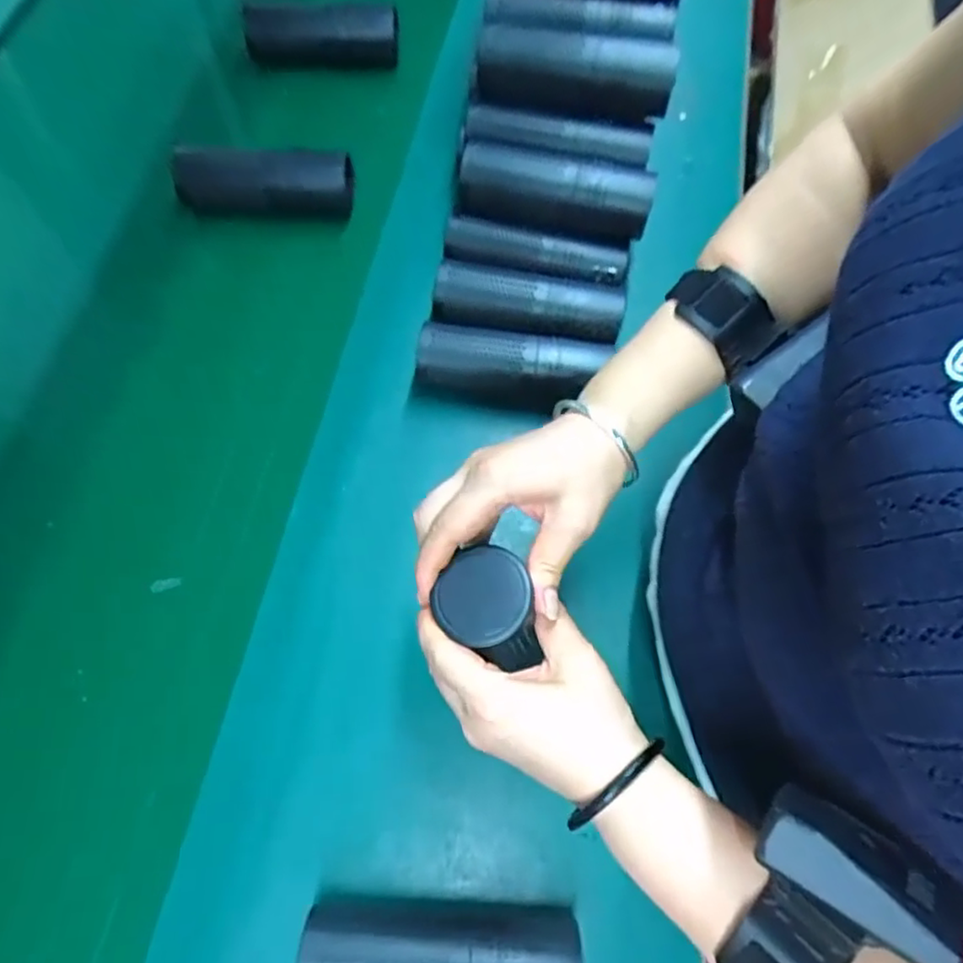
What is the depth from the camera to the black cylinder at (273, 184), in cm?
63.0
